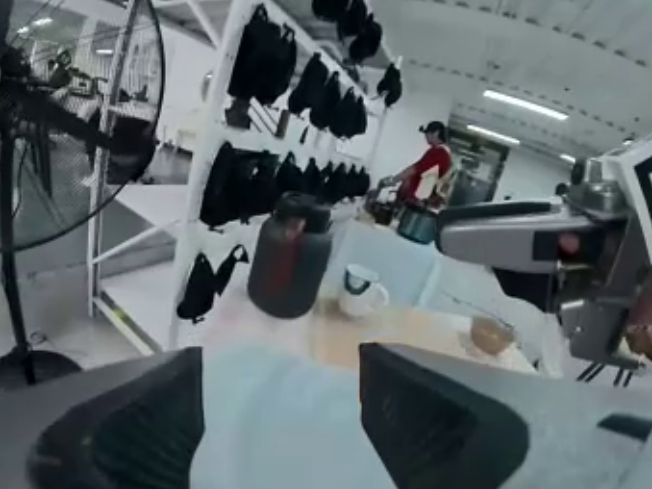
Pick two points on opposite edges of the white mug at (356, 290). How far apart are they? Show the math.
True size ≈ 10.0 cm
Edge pixels: (339, 290), (387, 290)
Size in the image = 387 - 339 = 48 px
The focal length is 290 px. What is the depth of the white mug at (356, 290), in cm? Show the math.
Distance from the camera = focal length * true size / size in the image = 290 * 10.0 / 48 = 60.4 cm
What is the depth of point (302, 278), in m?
0.501
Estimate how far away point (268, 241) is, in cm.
49.7
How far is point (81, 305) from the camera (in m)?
1.251
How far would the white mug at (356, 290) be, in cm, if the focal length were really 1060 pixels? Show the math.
Distance from the camera = focal length * true size / size in the image = 1060 * 10.0 / 48 = 220.8 cm
